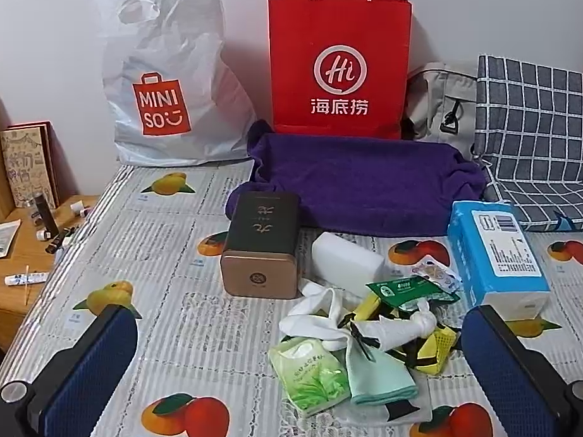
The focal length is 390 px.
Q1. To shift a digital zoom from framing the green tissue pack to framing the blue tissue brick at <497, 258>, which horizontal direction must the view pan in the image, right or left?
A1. Right.

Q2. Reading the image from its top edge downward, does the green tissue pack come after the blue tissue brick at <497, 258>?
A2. Yes.

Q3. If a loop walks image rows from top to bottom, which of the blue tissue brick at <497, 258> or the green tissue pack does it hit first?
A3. The blue tissue brick.

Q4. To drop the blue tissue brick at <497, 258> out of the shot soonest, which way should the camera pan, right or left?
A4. Left.

